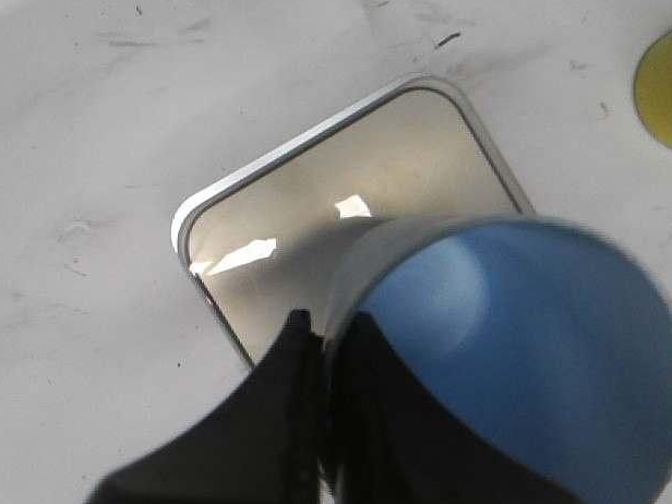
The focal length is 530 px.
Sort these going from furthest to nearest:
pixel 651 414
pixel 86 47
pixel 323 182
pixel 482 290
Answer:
pixel 86 47 > pixel 323 182 > pixel 482 290 > pixel 651 414

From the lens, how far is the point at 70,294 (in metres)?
0.256

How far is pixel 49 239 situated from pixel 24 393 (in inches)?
2.87

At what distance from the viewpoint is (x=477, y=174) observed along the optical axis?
22.8 cm

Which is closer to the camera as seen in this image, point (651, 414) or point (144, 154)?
point (651, 414)

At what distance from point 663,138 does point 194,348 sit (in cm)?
25.4

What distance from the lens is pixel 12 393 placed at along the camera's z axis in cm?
25.6

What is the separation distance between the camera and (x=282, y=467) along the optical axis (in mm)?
65

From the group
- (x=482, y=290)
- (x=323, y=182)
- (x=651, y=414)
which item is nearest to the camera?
(x=651, y=414)

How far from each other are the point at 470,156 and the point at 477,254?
0.052 metres

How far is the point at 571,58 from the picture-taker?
0.269 metres

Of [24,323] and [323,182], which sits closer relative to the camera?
[323,182]

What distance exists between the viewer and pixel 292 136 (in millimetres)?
257

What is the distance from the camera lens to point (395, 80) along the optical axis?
23.8 cm

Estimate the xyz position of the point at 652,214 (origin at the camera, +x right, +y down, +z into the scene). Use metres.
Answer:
(0.161, -0.019, 0.274)

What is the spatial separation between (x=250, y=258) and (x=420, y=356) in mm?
78

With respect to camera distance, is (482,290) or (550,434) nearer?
(550,434)

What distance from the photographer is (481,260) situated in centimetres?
19.6

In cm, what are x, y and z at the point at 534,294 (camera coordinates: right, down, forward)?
(6.6, 1.4, 18.0)

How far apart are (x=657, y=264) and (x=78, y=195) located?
28.8 cm

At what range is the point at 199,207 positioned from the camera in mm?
219

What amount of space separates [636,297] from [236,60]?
0.650 ft

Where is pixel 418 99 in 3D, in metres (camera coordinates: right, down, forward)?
(0.035, -0.064, 0.224)
